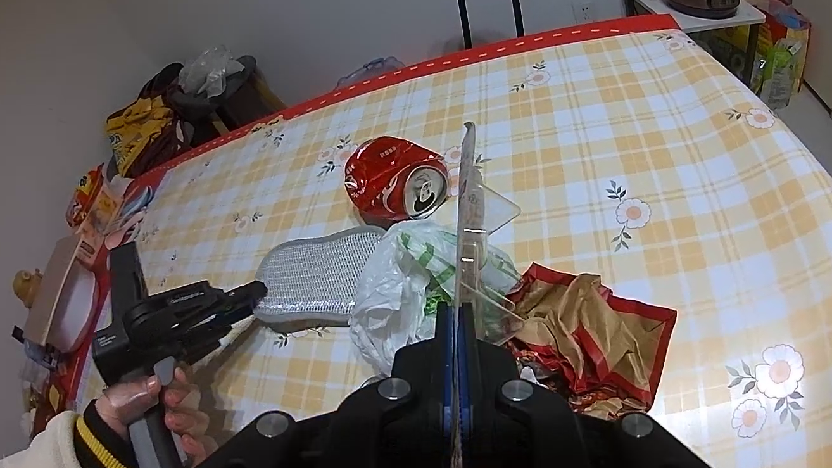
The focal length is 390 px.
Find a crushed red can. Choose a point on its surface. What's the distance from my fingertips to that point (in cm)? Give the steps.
Where the fingertips would meet: at (452, 320), depth ≈ 12.9 cm
Crushed red can: at (396, 181), depth ≈ 34.4 cm
Ahead = object depth − fingertip depth = 34.4 − 12.9 = 21.5 cm
Right of the fingertips ≈ -4.8 cm
Down from the fingertips ≈ -6.4 cm
Distance = √(ahead² + right² + down²) = √(21.5² + (-4.8)² + (-6.4)²) = 22.9 cm
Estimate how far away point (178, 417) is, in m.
0.212
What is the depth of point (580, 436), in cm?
6.4
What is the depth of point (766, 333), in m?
0.196
